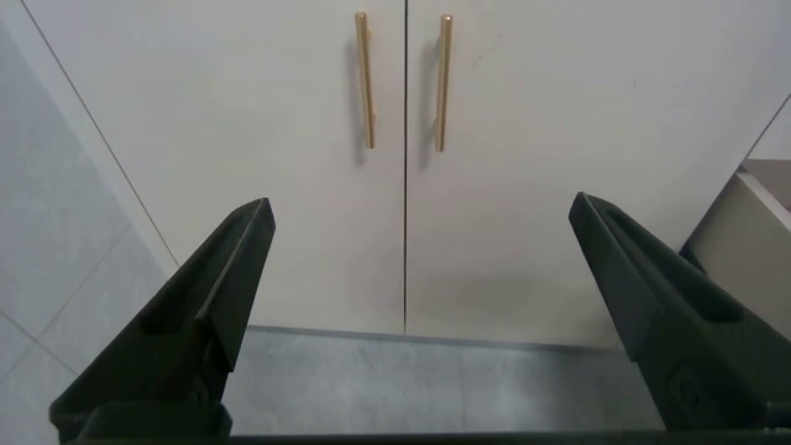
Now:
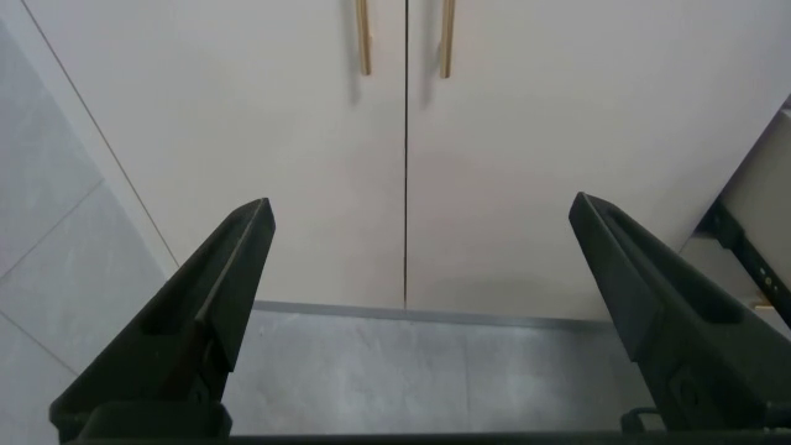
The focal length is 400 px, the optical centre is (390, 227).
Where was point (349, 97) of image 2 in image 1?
[355, 159]
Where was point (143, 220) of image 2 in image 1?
[165, 257]
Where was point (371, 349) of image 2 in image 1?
[374, 369]
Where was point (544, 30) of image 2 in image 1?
[529, 109]
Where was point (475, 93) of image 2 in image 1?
[468, 158]
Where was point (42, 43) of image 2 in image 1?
[83, 112]
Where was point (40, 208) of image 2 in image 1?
[77, 254]
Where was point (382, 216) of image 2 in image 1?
[385, 257]
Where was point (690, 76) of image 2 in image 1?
[659, 146]
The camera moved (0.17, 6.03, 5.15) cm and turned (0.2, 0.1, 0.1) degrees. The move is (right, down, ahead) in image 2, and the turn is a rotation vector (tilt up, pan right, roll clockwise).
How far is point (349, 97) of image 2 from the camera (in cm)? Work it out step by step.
Match in image 1: (355, 159)
Lens distortion: small
Corrected for the turn = (355, 159) rotated by (-0.2, -0.1, -0.1) degrees = (354, 160)
Disparity in y = 160 − 97 = 63 px
Pixels from centre = 160 − 227 = -67 px
Depth = (focal length × move down − pixels from centre × move ahead) / disparity = (400 × 6.03 − (-67) × 5.15) / 63 = (2412 − (-345.05)) / 63 = 2757.05 / 63 = 43.8 cm
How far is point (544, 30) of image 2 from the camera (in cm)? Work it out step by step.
Match in image 1: (529, 109)
Lens distortion: small
Corrected for the turn = (529, 109) rotated by (-0.2, -0.1, -0.1) degrees = (528, 110)
Disparity in y = 110 − 30 = 80 px
Pixels from centre = 110 − 227 = -117 px
Depth = (focal length × move down − pixels from centre × move ahead) / disparity = (400 × 6.03 − (-117) × 5.15) / 80 = (2412 − (-602.55)) / 80 = 3014.55 / 80 = 37.7 cm
